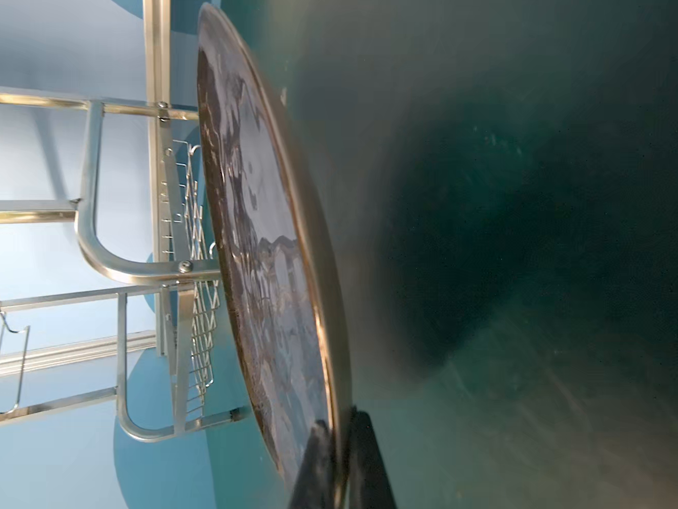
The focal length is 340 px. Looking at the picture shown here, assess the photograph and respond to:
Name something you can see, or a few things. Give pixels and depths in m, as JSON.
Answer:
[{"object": "dark navy plate", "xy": [258, 255], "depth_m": 0.147}]

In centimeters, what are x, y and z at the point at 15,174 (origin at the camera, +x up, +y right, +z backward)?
(12.1, -52.8, -53.3)

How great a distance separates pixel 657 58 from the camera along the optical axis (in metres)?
0.080

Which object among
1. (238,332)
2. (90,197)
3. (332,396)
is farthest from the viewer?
(90,197)

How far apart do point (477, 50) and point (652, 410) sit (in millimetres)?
111

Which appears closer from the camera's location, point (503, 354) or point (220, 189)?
point (503, 354)

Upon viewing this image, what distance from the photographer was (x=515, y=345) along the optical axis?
117 mm

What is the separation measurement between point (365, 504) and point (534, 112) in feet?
0.351

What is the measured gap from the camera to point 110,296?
551 millimetres

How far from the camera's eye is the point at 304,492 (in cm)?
6.9

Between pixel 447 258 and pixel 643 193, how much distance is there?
2.52 inches

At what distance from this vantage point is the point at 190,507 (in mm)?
776

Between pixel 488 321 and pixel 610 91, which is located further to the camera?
pixel 488 321

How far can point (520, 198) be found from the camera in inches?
4.37

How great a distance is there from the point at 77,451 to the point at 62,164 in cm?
60.6

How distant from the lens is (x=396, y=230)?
16.5cm

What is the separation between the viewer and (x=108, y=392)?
0.462 meters

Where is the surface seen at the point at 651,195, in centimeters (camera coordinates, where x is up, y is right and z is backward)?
(1.3, 7.3, -8.3)
